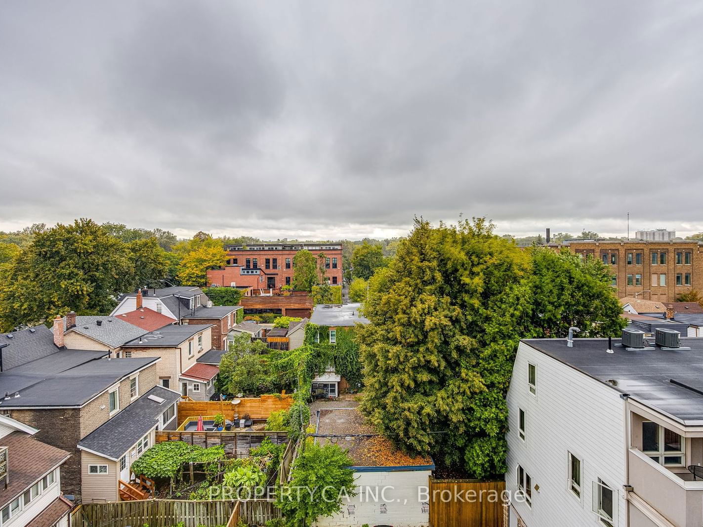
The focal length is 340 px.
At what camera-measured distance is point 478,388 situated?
13.4 m

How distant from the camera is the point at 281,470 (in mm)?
14024

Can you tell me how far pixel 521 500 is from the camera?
40.4 feet

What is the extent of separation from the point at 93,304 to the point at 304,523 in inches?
1233

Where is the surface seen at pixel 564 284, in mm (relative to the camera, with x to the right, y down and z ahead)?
(9667, 959, 15040)

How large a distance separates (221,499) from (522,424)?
11.8 metres

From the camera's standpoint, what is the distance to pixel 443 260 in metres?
15.5

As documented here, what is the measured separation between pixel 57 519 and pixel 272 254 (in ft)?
188

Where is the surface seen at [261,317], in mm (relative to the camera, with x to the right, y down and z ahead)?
(-12237, 7446, 47608)

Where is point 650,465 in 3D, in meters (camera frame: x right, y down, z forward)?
(6.01, 4.07, 6.60)

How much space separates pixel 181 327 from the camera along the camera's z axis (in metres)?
27.8

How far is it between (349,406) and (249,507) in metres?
10.2

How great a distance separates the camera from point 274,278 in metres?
67.3

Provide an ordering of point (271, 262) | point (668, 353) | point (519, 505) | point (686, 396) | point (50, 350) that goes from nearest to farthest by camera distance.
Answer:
1. point (686, 396)
2. point (668, 353)
3. point (519, 505)
4. point (50, 350)
5. point (271, 262)

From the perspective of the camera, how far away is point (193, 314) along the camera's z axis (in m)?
33.3

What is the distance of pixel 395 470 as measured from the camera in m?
12.9

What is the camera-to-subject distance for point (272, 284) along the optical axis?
220 ft

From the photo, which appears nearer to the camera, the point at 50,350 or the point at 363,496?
the point at 363,496

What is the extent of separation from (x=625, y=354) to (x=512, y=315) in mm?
4264

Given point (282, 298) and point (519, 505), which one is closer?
point (519, 505)

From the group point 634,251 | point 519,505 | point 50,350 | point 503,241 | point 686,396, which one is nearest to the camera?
point 686,396

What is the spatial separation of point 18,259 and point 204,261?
80.9 feet

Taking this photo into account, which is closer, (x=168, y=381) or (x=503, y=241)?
(x=503, y=241)
